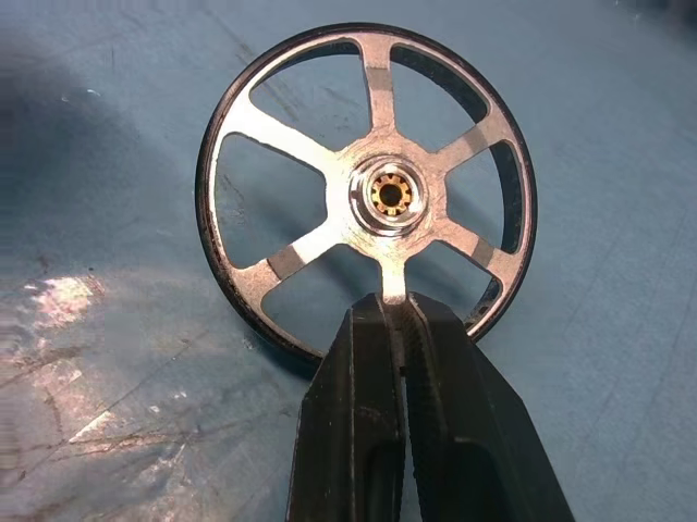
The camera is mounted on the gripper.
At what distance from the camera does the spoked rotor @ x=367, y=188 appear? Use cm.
9.8cm
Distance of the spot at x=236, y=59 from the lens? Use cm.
16.1cm
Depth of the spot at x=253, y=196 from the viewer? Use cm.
13.1cm
